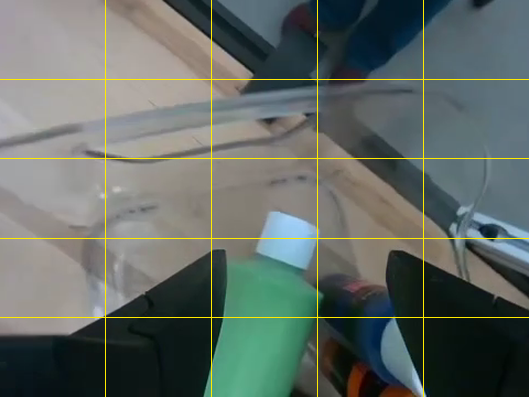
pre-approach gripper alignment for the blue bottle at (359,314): 2.4 centimetres right, 4.4 centimetres down.
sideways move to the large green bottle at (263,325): 1.8 centimetres left.
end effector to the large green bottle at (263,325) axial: 3.1 centimetres.
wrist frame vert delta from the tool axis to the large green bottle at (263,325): 4.8 centimetres down.
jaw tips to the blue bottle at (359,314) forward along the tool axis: 3.3 centimetres.
